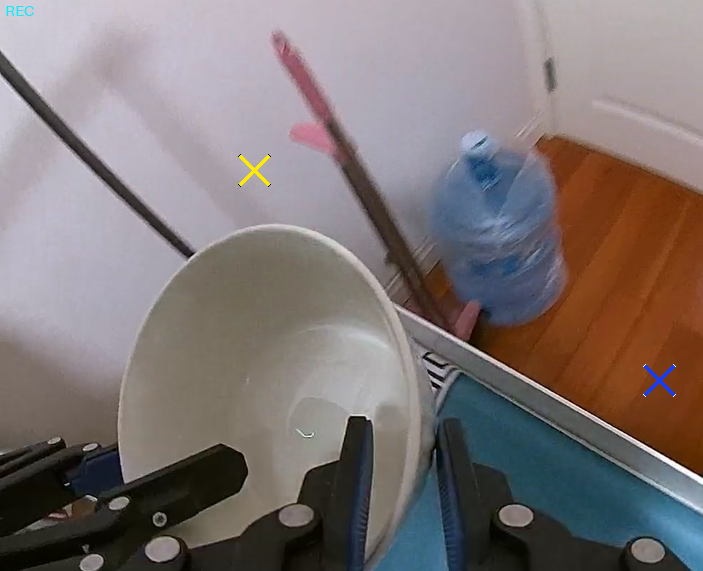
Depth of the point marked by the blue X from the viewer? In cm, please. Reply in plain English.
70 centimetres from the camera.
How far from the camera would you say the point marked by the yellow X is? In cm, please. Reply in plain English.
Estimated at 64 centimetres.
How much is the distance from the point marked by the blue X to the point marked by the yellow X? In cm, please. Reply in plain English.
Approximately 84 centimetres.
